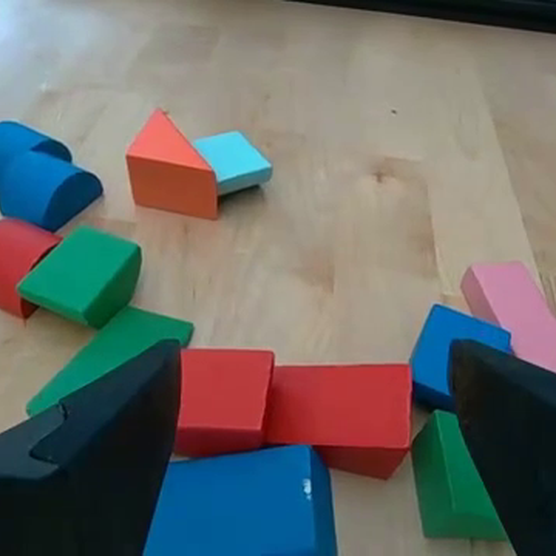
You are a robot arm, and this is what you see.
If I tell someone standing where the camera is to look left of the green cube at column 81, row 283 to find the small blue block at column 238, row 162, is that correct advice? No
Suppose the picture is reflected across a vertical line. Would the small blue block at column 238, row 162 then sit to the left or right of the green cube at column 81, row 283? Left
If you pan a magnifier downward starting at the photo's top edge, which of the small blue block at column 238, row 162 or the green cube at column 81, row 283 does it pass over first? The small blue block
